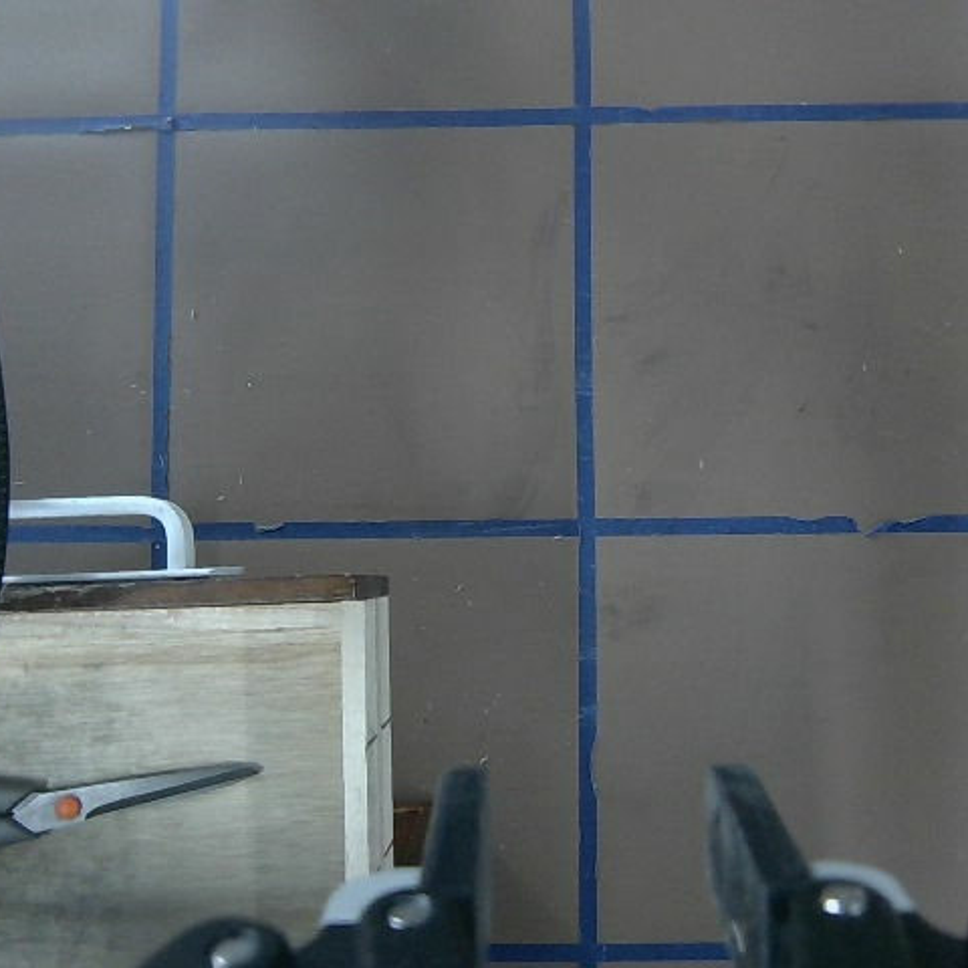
distance, fingertips to the scissors at (59,809) - 288 millimetres
